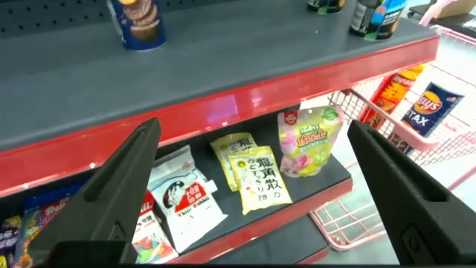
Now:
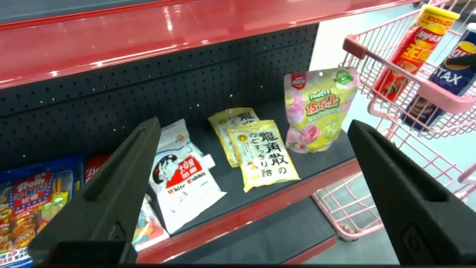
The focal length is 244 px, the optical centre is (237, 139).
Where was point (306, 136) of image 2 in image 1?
[297, 164]
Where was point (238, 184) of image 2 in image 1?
[238, 207]
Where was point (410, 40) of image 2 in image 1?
[387, 82]
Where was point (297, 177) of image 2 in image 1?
[290, 201]
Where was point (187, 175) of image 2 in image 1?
[193, 200]
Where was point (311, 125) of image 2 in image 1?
[302, 155]
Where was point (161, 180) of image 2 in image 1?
[170, 205]
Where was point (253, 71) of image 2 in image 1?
hidden
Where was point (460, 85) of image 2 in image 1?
[427, 126]
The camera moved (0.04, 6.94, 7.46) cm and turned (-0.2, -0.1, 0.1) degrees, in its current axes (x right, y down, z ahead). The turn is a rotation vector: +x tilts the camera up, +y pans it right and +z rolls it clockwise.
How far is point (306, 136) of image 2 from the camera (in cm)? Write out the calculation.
Match in image 1: (297, 164)
Lens distortion: small
Corrected for the turn = (297, 164) rotated by (0.2, 0.1, -0.1) degrees = (297, 163)
Parallax in y = 163 − 136 = 27 px
Pixels from centre = 163 − 139 = 24 px
Depth = (focal length × move down − pixels from centre × move ahead) / parallax = (244 × 6.94 − 24 × 7.46) / 27 = (1693.36 − 179.04) / 27 = 1514.32 / 27 = 56.1 cm
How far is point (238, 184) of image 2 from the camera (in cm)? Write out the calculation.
Match in image 1: (238, 207)
Lens distortion: small
Corrected for the turn = (238, 207) rotated by (0.2, 0.1, -0.1) degrees = (239, 206)
Parallax in y = 206 − 184 = 22 px
Pixels from centre = 206 − 139 = 67 px
Depth = (focal length × move down − pixels from centre × move ahead) / parallax = (244 × 6.94 − 67 × 7.46) / 22 = (1693.36 − 499.82) / 22 = 1193.54 / 22 = 54.3 cm
